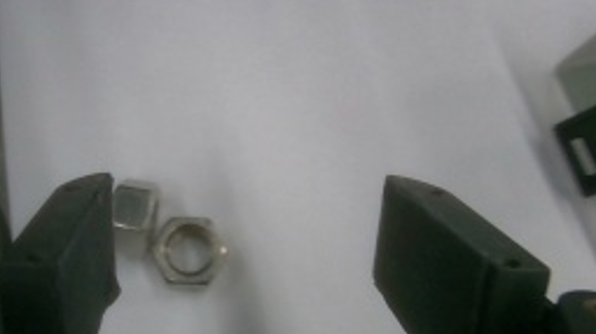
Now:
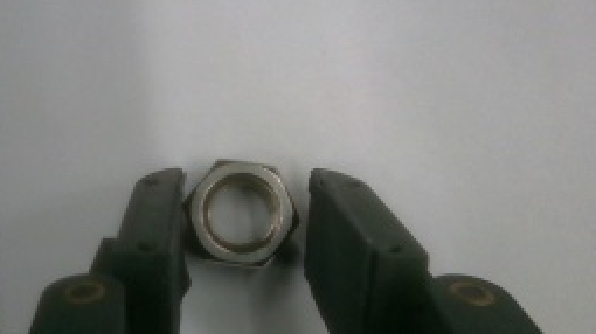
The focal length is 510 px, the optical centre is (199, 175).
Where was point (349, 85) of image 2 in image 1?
[256, 167]
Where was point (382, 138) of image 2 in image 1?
[281, 201]
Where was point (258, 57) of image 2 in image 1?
[194, 153]
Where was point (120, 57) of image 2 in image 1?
[101, 159]
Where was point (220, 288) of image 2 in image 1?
[180, 312]
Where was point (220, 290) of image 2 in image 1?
[180, 314]
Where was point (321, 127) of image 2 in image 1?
[240, 196]
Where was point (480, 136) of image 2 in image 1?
[344, 194]
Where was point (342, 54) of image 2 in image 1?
[249, 148]
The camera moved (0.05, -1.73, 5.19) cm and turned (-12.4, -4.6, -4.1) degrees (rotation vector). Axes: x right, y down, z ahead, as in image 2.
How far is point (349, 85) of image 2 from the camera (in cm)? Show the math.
In image 1: (256, 167)
Lens distortion: small
With the camera's turn undone = (256, 167) rotated by (12.4, 4.6, 4.1) degrees = (305, 60)
Shift in x = 305 − 349 = -44 px
Pixels from centre = 305 − 199 = 106 px
Depth = (focal length × move right − pixels from centre × move ahead) / shift = (510 × 0.05 − 106 × 5.19) / (-44) = (25.5 − 550.14) / (-44) = -524.64 / (-44) = 11.9 cm
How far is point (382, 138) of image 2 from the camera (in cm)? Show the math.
In image 1: (281, 201)
Lens distortion: small
With the camera's turn undone = (281, 201) rotated by (12.4, 4.6, 4.1) degrees = (327, 97)
Shift in x = 327 − 382 = -55 px
Pixels from centre = 327 − 199 = 128 px
Depth = (focal length × move right − pixels from centre × move ahead) / shift = (510 × 0.05 − 128 × 5.19) / (-55) = (25.5 − 664.32) / (-55) = -638.82 / (-55) = 11.6 cm
